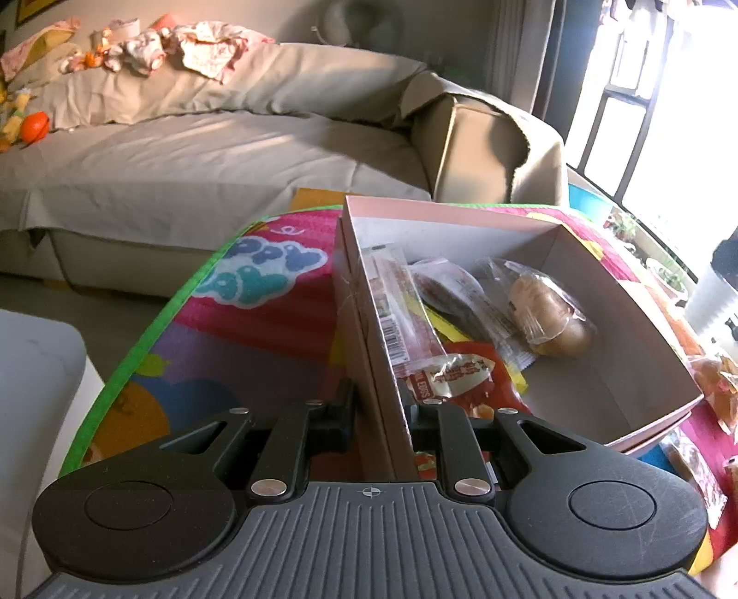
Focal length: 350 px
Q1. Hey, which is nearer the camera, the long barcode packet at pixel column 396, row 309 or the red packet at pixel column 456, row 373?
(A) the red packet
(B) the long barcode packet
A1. A

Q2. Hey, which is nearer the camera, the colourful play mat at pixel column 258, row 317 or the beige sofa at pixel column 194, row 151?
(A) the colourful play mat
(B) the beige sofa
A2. A

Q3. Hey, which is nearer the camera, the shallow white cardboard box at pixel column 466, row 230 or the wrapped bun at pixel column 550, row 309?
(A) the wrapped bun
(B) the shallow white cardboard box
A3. A

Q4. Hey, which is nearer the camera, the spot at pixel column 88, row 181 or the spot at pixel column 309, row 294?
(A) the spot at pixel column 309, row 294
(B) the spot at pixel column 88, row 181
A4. A

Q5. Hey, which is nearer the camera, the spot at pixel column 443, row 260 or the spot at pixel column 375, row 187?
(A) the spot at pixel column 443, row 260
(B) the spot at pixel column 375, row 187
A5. A

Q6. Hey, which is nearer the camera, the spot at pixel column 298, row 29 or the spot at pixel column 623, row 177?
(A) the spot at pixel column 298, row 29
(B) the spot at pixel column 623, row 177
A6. A

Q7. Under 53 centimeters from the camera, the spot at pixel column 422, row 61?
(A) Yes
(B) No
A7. B

